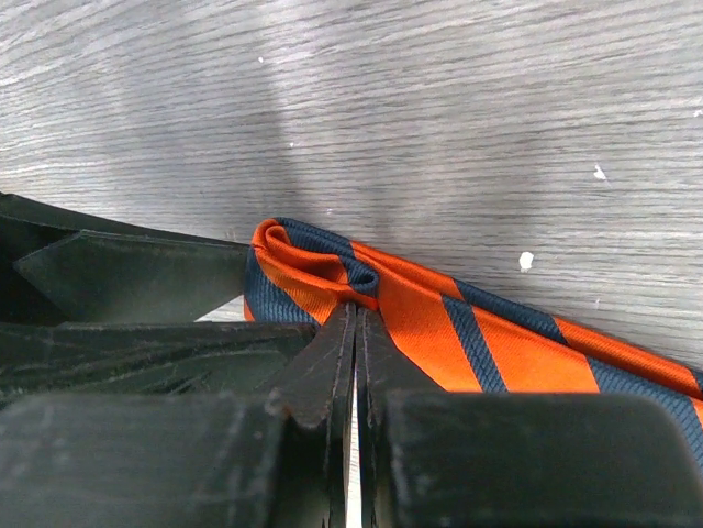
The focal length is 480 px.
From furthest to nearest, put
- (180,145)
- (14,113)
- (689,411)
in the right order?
1. (14,113)
2. (180,145)
3. (689,411)

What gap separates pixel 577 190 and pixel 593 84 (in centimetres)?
2.5

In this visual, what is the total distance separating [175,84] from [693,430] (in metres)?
0.18

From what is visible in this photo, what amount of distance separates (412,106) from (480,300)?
5.8 centimetres

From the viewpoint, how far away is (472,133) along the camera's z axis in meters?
0.12

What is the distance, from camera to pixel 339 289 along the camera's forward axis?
14.3 centimetres

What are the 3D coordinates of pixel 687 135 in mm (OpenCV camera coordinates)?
(73, -28, 101)

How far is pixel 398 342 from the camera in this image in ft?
0.47

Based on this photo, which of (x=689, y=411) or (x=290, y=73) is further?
(x=290, y=73)

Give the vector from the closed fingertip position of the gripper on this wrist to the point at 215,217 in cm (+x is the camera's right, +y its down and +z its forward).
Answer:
(-5.1, -3.4, 2.7)

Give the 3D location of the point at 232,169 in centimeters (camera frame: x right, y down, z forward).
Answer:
(-4.1, -3.2, 16.4)

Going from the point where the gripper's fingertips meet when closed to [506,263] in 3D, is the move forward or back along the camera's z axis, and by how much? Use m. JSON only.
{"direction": "back", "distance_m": 0.018}

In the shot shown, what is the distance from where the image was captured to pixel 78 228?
0.435 ft

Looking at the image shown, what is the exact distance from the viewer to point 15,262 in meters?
0.13

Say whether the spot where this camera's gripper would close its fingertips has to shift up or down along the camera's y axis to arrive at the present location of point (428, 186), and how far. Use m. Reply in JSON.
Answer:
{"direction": "up", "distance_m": 0.039}

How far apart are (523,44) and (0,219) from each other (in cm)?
13.5

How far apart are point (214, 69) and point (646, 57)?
11.9cm

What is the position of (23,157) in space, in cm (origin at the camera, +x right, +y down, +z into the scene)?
(-14.9, -4.8, 21.8)

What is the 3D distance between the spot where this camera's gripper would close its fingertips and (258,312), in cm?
3.4

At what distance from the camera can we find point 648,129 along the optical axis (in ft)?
0.34

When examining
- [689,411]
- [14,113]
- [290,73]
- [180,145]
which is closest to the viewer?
[689,411]

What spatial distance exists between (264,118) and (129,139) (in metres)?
0.07

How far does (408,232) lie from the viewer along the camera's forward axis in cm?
14.2

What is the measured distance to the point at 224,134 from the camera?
0.522ft

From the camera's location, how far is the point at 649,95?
0.331 ft

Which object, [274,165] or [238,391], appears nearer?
[238,391]
